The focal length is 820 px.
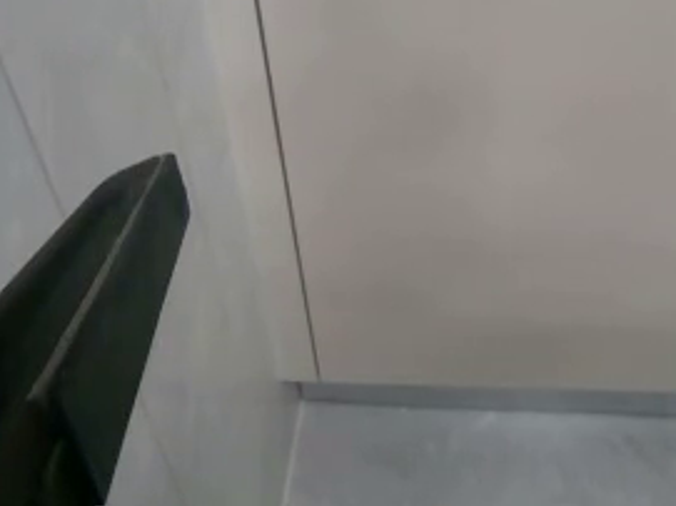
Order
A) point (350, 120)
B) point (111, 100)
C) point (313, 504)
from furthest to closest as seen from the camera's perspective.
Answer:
point (313, 504), point (350, 120), point (111, 100)

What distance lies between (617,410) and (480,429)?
0.147 meters

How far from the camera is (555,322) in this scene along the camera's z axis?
2.229ft

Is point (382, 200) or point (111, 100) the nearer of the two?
point (111, 100)

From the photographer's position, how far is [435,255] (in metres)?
0.637

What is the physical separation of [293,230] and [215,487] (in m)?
0.193

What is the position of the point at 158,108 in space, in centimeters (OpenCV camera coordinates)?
(-9.7, -8.0, 45.7)

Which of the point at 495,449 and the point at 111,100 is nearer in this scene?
the point at 111,100

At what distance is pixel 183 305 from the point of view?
0.516 metres

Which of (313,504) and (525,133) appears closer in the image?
(525,133)

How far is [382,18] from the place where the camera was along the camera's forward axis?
0.499 m

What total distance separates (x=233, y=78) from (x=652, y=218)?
320 mm

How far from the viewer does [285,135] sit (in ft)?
1.864

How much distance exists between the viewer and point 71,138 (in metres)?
0.371

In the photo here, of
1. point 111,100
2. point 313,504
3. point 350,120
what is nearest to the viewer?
point 111,100

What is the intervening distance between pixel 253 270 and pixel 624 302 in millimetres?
303

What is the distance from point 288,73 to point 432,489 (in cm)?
47.0

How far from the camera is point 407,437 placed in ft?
2.773

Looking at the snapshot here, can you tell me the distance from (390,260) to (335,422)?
0.877ft

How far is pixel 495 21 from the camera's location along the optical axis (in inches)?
19.30

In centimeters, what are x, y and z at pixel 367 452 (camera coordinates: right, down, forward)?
(3.3, 20.1, 83.2)

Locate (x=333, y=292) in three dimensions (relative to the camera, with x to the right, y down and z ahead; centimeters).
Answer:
(-0.2, 3.2, 67.6)

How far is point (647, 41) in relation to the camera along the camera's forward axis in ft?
1.600
